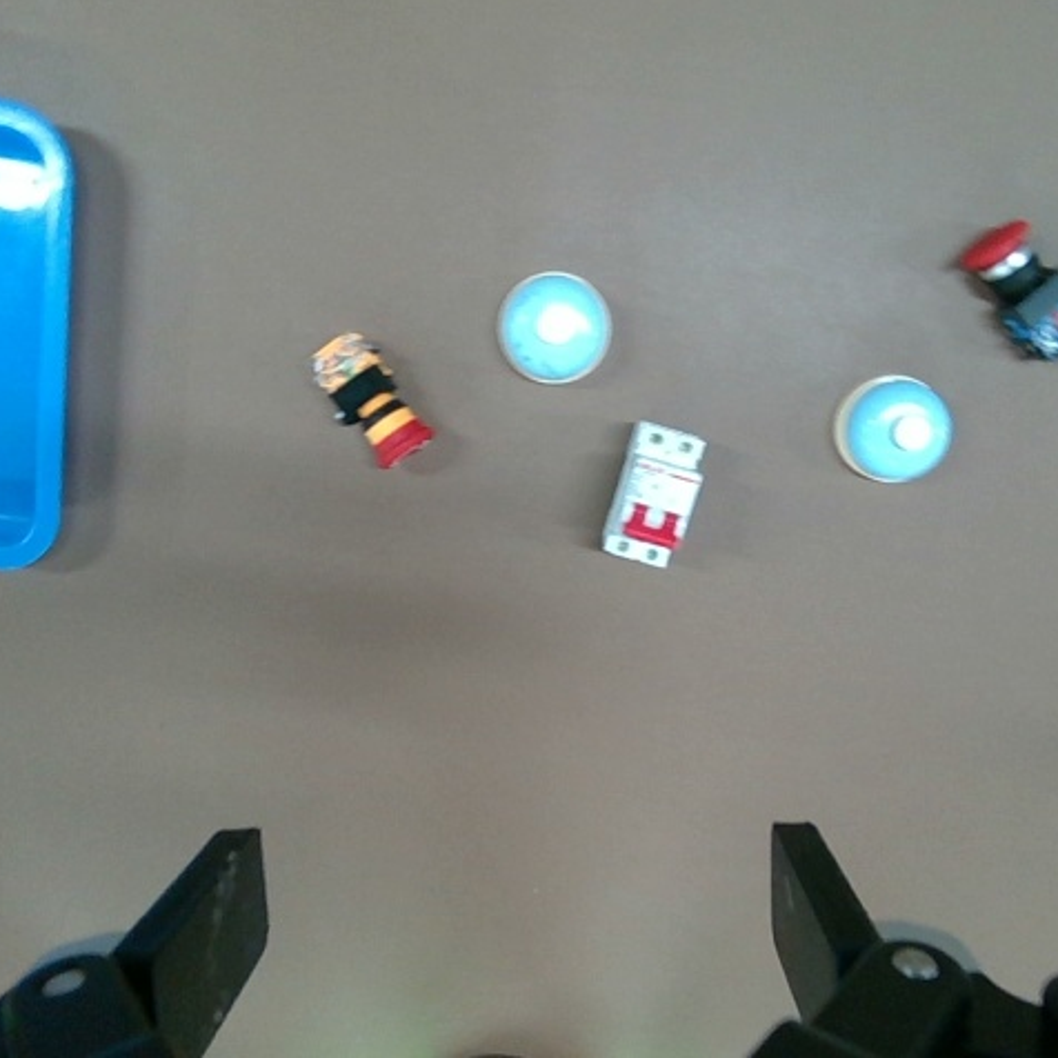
<question>Compute the real length of the white breaker. Reply in plain English.</question>
<answer>7.7 cm or so.</answer>
<question>Width of the white breaker please. Reply in plain English.</question>
<answer>roughly 4.1 cm</answer>
<question>Depth of the red-capped button seen at 1001,241 from the viewer? Reply in plain English.</question>
<answer>Somewhere near 47.9 cm.</answer>
